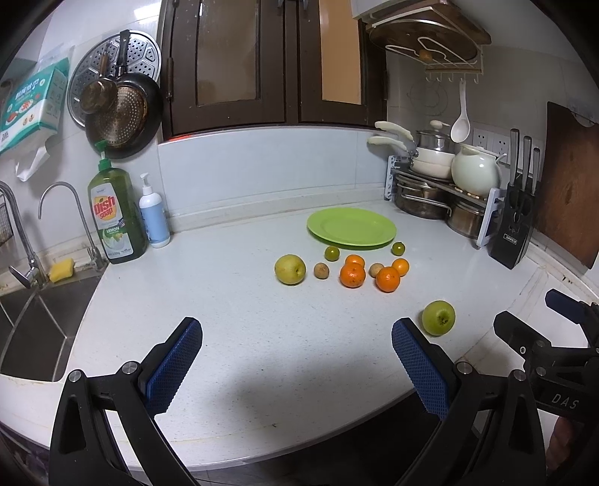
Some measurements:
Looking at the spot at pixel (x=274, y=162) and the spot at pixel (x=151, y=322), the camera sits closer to the spot at pixel (x=151, y=322).
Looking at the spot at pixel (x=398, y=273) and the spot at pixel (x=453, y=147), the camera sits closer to the spot at pixel (x=398, y=273).
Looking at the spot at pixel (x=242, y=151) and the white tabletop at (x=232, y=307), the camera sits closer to the white tabletop at (x=232, y=307).
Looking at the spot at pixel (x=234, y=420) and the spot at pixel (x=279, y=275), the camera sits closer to the spot at pixel (x=234, y=420).
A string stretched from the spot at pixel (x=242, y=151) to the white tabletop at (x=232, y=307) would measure 42 centimeters.
